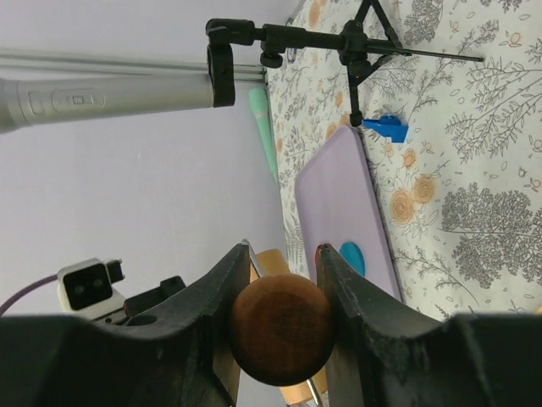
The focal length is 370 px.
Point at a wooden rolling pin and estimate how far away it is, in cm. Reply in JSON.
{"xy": [280, 315], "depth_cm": 9.0}
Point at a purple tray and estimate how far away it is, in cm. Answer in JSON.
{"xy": [338, 208], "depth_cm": 53.4}
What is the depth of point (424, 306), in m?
0.385
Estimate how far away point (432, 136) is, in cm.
35.9
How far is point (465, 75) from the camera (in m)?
0.318
